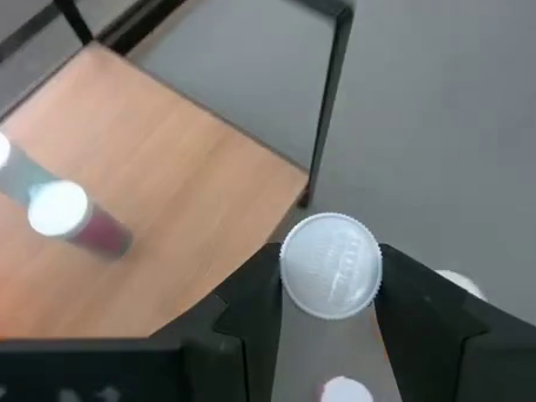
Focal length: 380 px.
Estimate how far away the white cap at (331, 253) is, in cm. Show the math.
Real size: about 2.6 cm
Opposite edges: (331, 213), (331, 318)
Apparent size = 318 - 213 = 105 px
Depth = focal length * real size / apparent size = 380 * 2.6 / 105 = 9.4 cm
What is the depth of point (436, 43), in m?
0.35
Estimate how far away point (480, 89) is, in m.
0.34
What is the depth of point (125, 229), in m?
0.23
